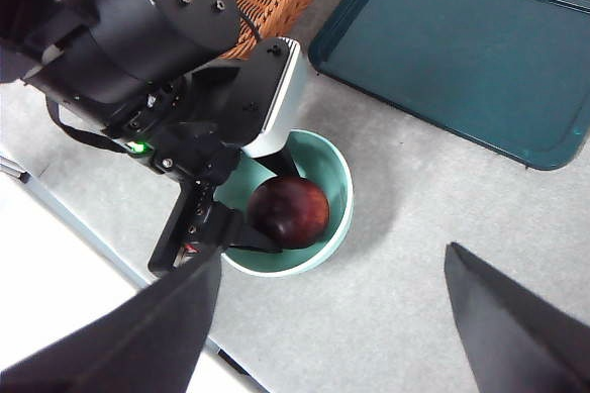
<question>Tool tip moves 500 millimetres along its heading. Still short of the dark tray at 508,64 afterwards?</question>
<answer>No.</answer>
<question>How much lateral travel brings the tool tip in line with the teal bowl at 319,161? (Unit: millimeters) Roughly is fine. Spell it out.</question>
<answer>Left ten millimetres.</answer>
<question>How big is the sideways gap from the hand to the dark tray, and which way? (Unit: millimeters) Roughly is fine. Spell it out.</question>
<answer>Right one hundred fifty-five millimetres.</answer>
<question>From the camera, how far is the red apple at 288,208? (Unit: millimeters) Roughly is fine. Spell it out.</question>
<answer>Three hundred thirty-one millimetres.</answer>
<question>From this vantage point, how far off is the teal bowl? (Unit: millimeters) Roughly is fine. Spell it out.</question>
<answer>Three hundred seventy-five millimetres.</answer>
